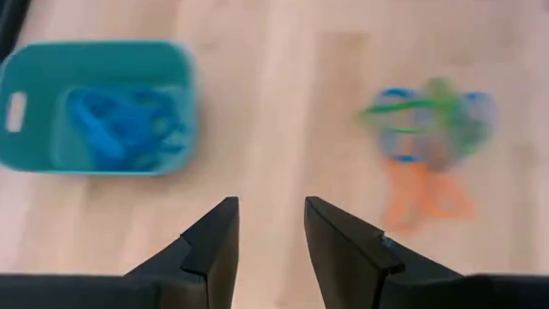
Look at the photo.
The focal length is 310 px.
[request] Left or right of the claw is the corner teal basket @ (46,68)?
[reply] Left
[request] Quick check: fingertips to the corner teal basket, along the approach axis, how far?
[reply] 0.182m
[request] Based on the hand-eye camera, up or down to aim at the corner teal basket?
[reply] Up
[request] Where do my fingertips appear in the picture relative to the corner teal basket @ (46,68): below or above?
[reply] Below
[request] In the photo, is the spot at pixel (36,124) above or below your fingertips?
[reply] Above
